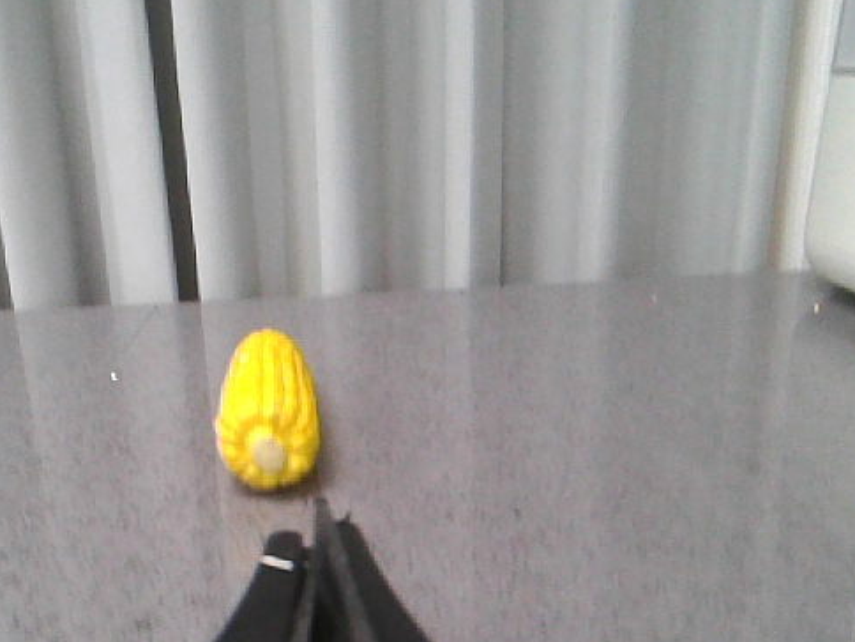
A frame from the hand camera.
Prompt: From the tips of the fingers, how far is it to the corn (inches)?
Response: 11.4 inches

